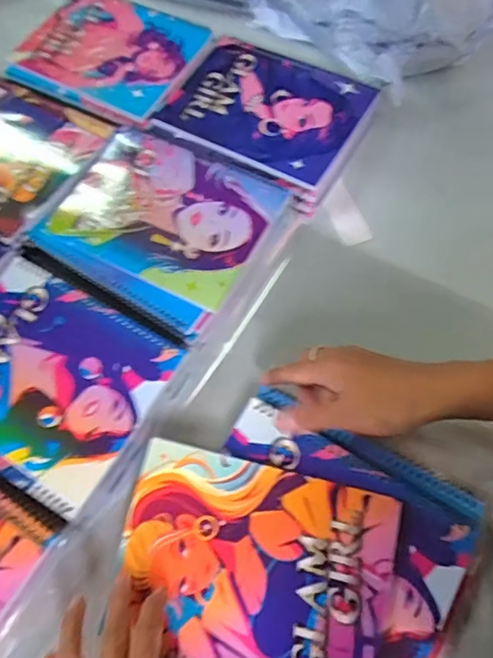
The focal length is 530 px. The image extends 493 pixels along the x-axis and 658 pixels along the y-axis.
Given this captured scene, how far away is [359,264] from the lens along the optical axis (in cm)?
50.5

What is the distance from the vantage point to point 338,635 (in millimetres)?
367

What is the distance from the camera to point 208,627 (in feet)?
1.232

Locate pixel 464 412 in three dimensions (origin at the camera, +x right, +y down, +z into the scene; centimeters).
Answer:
(14.3, 5.5, 35.1)

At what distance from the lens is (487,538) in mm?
403

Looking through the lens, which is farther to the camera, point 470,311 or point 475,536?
point 470,311

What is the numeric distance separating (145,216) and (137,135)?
10.5 cm

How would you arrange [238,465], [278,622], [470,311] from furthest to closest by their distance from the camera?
[470,311], [238,465], [278,622]

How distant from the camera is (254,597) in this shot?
1.247 ft

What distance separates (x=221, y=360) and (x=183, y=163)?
0.685 ft

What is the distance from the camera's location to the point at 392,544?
38.8 cm

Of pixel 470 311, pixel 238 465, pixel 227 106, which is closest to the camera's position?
pixel 238 465

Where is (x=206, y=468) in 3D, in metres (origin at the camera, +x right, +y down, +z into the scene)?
(-0.031, 0.109, 0.415)

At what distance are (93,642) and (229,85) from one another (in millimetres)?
538

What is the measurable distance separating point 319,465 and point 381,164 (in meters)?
0.334

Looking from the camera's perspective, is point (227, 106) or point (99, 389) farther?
point (227, 106)

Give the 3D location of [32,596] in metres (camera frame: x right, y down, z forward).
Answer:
(-0.156, 0.195, 0.384)

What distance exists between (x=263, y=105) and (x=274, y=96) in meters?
0.017

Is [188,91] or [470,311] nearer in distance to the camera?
[470,311]

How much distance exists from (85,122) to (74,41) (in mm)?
122

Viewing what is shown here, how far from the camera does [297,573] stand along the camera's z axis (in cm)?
38.3

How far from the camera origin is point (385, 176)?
57.1 centimetres

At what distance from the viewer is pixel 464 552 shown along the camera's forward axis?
1.280 feet
